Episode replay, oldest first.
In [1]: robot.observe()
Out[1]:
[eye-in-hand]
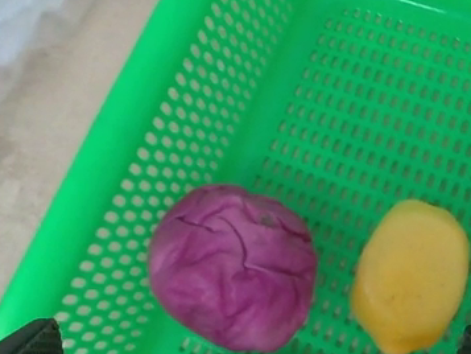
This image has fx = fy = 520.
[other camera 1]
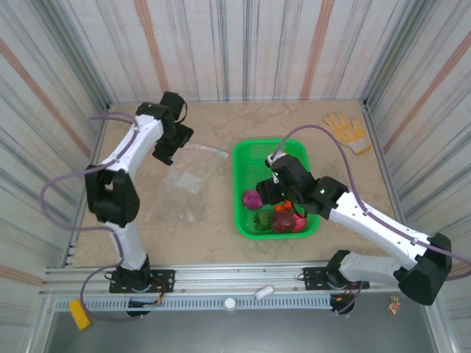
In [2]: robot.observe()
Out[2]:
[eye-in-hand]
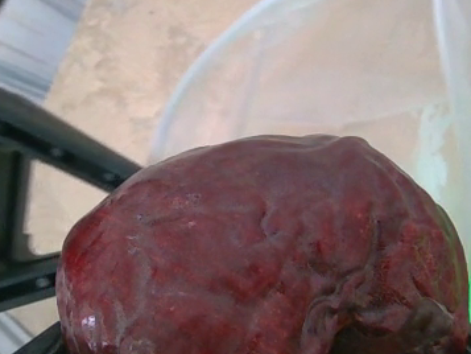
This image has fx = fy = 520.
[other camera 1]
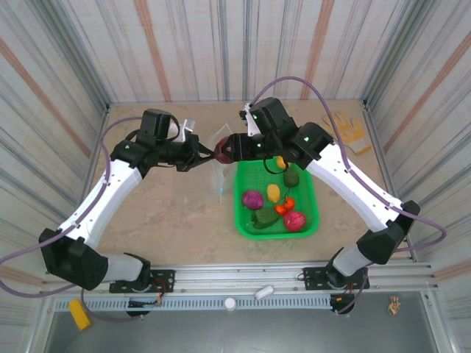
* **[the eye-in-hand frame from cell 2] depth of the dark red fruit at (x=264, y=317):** 7.5 centimetres.
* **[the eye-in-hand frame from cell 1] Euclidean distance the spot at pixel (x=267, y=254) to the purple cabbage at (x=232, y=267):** 1.6 centimetres.
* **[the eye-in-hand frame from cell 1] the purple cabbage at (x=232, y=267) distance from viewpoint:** 20.8 centimetres.
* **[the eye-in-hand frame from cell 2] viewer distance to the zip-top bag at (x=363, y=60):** 43.2 centimetres.
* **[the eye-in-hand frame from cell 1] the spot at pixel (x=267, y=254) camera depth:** 21.3 centimetres.
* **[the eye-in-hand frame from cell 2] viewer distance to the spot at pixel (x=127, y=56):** 58.7 centimetres.
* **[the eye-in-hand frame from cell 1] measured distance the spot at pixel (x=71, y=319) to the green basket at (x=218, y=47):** 13.6 centimetres.
